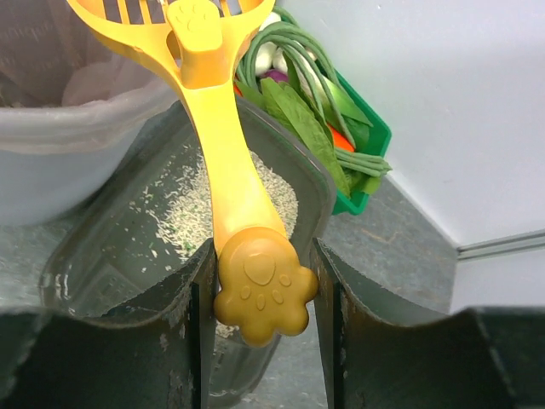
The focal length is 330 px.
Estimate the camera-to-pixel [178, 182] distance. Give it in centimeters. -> 47 centimetres
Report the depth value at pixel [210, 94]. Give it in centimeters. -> 14 centimetres
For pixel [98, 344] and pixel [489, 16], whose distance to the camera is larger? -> Pixel [489, 16]
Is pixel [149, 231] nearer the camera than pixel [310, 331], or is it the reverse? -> Pixel [149, 231]
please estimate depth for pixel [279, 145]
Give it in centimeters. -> 47 centimetres
